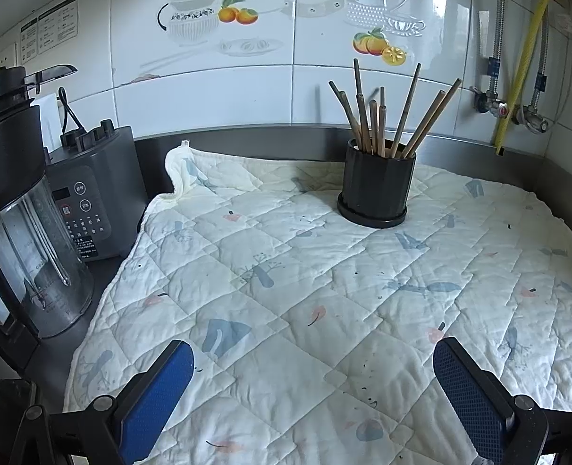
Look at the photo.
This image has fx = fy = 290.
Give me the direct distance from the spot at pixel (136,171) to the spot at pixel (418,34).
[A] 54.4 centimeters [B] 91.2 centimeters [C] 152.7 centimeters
[A]
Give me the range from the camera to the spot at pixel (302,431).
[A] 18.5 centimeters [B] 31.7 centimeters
[A]
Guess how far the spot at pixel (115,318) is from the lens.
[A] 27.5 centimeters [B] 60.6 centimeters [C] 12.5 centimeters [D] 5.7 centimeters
[A]
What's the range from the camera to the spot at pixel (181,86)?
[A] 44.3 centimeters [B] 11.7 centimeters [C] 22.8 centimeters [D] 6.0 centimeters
[A]
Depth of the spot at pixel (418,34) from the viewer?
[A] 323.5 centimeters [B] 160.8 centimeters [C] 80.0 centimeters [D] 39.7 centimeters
[D]
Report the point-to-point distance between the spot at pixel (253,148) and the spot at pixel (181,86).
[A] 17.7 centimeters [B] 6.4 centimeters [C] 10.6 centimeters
[A]
